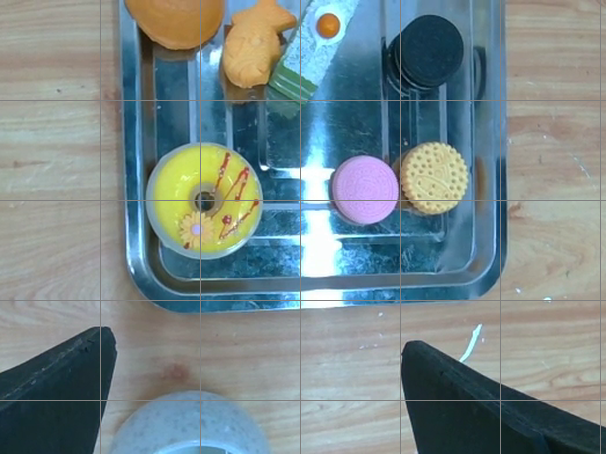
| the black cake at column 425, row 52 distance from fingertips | 272 millimetres |
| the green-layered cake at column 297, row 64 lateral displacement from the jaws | right: 20 millimetres |
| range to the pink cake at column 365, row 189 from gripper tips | 210 millimetres |
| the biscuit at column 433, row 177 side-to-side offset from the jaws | right: 115 millimetres |
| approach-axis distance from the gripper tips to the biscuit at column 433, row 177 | 190 millimetres |
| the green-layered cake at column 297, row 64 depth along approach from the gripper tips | 203 millimetres |
